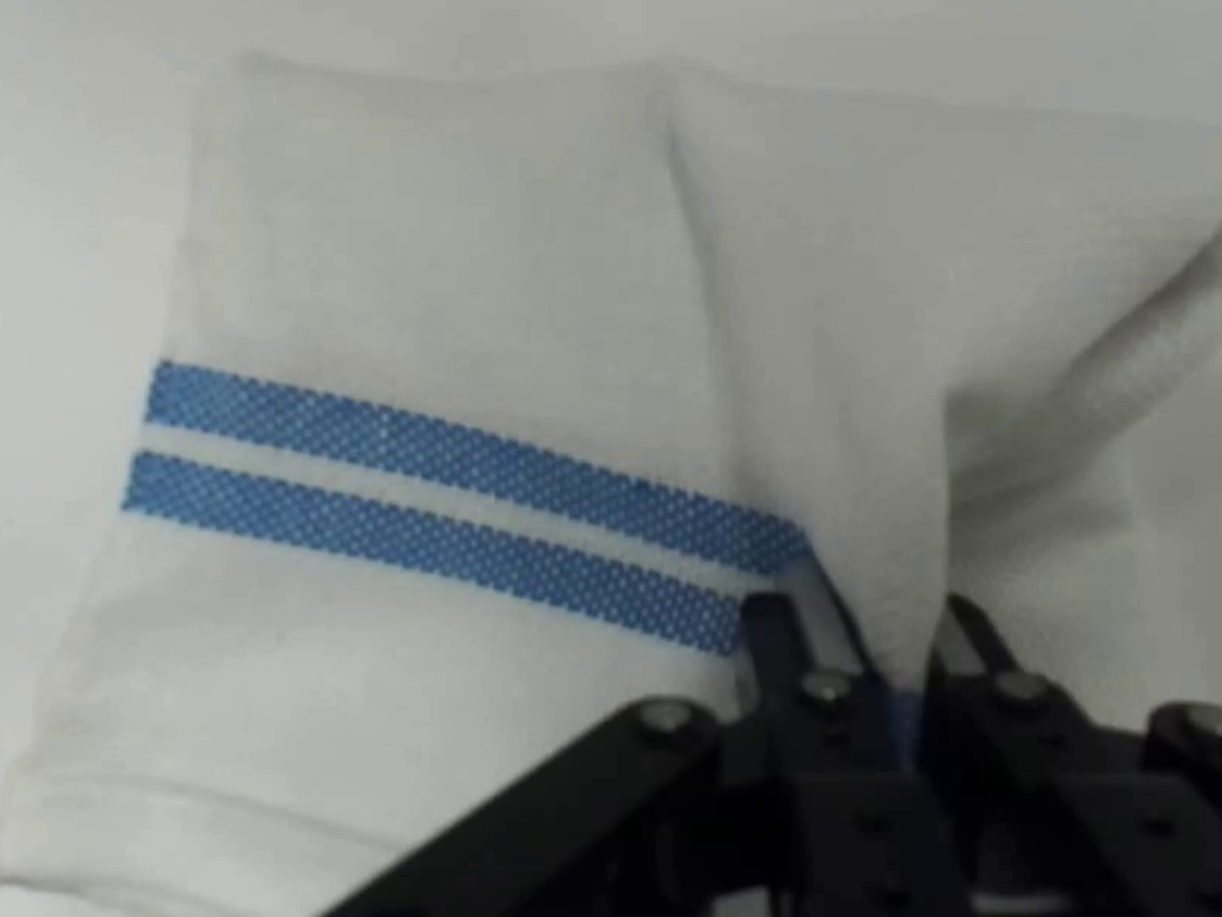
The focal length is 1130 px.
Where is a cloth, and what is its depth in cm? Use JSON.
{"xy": [604, 361], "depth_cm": 18.7}
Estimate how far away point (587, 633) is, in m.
0.186
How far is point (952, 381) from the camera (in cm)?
14.7
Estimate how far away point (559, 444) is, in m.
0.187
